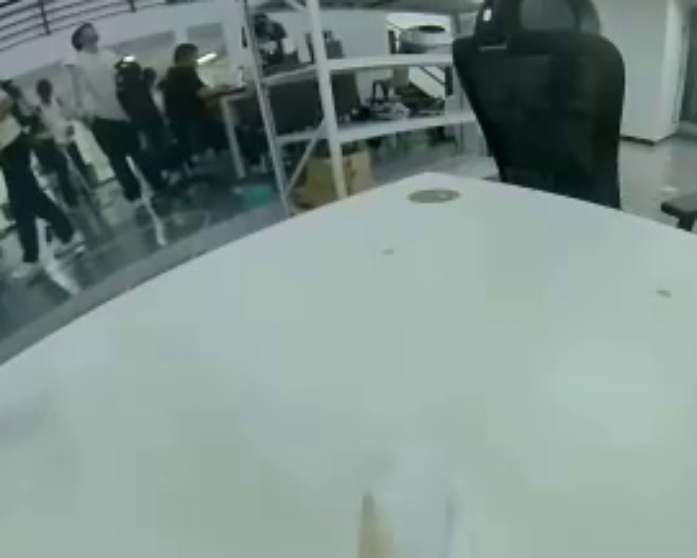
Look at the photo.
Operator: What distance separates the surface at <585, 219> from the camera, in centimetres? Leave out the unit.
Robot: 35.3
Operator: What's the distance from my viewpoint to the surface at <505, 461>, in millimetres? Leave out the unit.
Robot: 133
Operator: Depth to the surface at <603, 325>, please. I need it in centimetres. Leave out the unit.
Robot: 20.3
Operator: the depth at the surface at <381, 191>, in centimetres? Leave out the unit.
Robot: 50.3
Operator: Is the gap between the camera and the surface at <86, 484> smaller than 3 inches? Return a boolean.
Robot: False
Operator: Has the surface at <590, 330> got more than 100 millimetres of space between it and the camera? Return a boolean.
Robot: True
